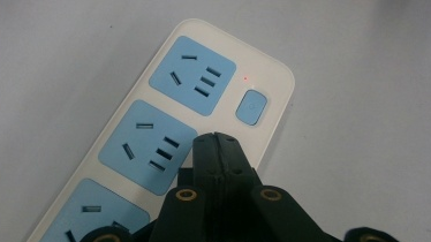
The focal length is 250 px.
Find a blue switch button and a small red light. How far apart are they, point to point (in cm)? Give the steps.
Blue switch button: at (251, 108), depth ~ 12.1 cm
Small red light: at (245, 79), depth ~ 12.4 cm
Gap in the image plane ~ 1.5 cm
Depth gap = 12.4 - 12.1 = 0.3 cm
Distance = sqrt(gap in the image plane**2 + depth gap**2) = sqrt(1.5**2 + 0.3**2) = 1.5 cm
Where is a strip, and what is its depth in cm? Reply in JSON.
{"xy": [136, 104], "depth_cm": 11.6}
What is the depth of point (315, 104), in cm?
15.6
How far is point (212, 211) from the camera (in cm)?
7.8
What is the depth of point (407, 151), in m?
0.15
